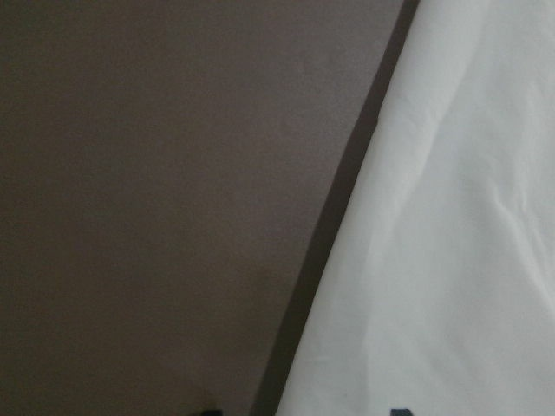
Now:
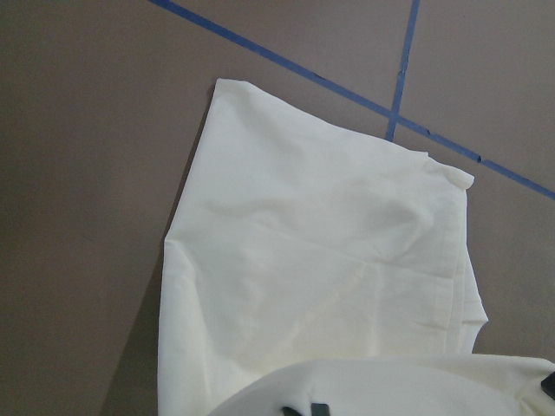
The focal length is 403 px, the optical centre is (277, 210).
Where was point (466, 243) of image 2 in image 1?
out of view
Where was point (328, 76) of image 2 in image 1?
out of view
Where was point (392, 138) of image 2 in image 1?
out of view
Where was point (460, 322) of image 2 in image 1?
out of view
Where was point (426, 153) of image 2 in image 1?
out of view
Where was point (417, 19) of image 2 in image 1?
out of view
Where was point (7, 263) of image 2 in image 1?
out of view
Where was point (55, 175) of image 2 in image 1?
out of view
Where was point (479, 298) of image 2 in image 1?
out of view
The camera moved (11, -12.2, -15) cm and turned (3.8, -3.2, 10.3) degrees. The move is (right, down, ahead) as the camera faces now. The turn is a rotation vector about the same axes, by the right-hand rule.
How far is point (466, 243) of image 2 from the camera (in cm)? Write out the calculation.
In image 1: out of view, so can't triangulate
Depth by eye ≈ 44.3 cm
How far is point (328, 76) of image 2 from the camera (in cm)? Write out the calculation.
In image 1: out of view, so can't triangulate
Depth by eye ≈ 43.0 cm
